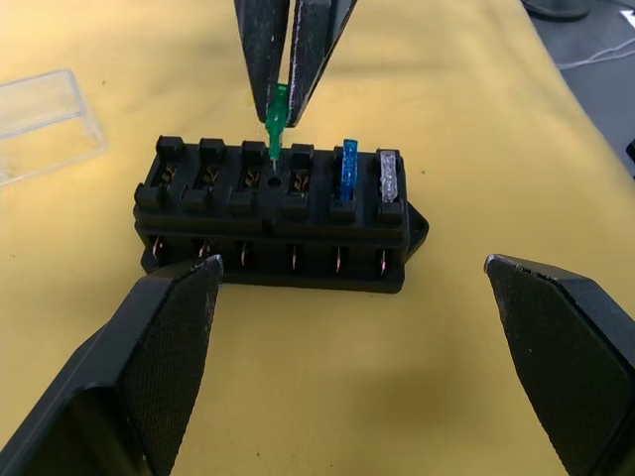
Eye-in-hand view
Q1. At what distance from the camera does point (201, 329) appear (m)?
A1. Roughly 0.084 meters

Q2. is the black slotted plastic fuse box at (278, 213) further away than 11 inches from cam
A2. No

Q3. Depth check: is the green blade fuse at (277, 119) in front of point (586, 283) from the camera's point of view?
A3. No

